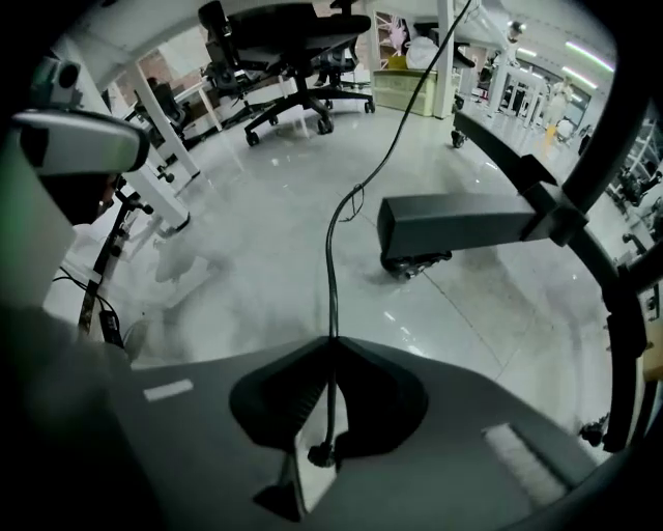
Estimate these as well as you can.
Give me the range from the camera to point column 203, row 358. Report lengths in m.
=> Roughly 0.171 meters from the viewpoint.
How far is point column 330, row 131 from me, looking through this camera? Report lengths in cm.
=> Around 47.9 centimeters.
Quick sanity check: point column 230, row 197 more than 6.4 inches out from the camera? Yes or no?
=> yes
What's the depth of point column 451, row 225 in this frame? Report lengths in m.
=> Its depth is about 0.100 meters.
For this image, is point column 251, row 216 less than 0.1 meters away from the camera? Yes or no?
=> no
